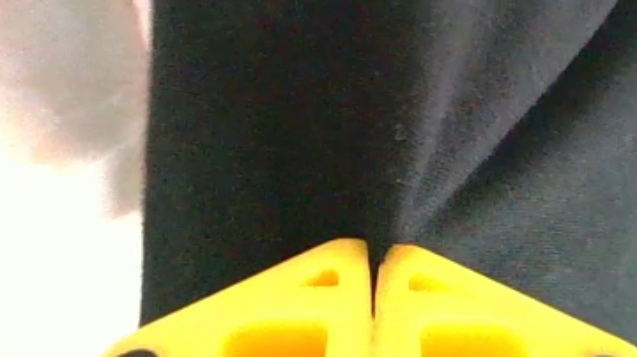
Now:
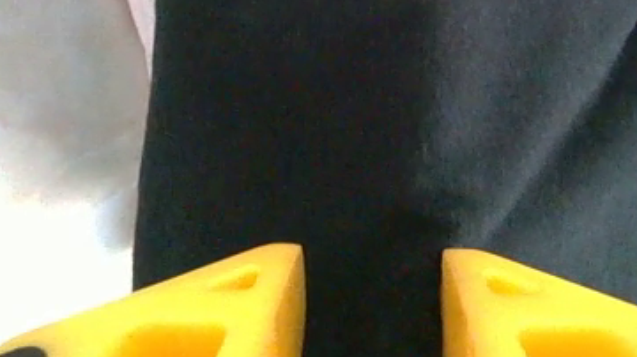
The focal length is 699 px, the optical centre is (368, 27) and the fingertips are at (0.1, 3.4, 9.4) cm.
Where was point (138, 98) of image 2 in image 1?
[131, 57]
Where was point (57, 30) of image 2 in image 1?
out of view
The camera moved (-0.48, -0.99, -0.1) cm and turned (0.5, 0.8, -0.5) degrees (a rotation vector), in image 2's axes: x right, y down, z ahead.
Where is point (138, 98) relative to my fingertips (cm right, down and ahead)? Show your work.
In image 1: (131, 57)
Lens distortion: small
Without the rotation = (131, 57) rotated by (-0.5, -0.8, 0.5) degrees = (120, 61)
Shift in y = 61 - 98 = -37 px
Pixels from centre = 61 - 27 = 34 px
Depth = (focal length * move down - pixels from centre * move ahead) / shift = (699 * (-0.99) - 34 * (-0.1)) / (-37) = (-692.01 - (-3.4)) / (-37) = -688.61 / (-37) = 18.6 cm
Right of the camera = (x - centre x) * depth / focal length = (138 - 368) * 18.6 / 699 = -6.1 cm
Down from the camera = (y - centre y) * depth / focal length = (98 - 27) * 18.6 / 699 = 1.9 cm
From the fingertips = (right, down, depth) - fingertips = (-6.1, 1.9, 18.6) - (0.1, 3.4, 9.4) = (-6.2, -1.5, 9.2) cm
If I closed now, would that point be between the fingertips? no
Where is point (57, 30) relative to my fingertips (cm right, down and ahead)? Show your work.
In image 1: out of view, so can't triangulate
Depth by eye ≈ 17.0 cm
Right of the camera = (x - centre x) * depth / focal length = (57 - 368) * 17.0 / 699 = -7.6 cm
Down from the camera = (y - centre y) * depth / focal length = (30 - 27) * 17.0 / 699 = 0.1 cm
From the fingertips = (right, down, depth) - fingertips = (-7.6, 0.1, 17.0) - (0.1, 3.4, 9.4) = (-7.7, -3.3, 7.6) cm
If I closed now, would that point be between the fingertips? no
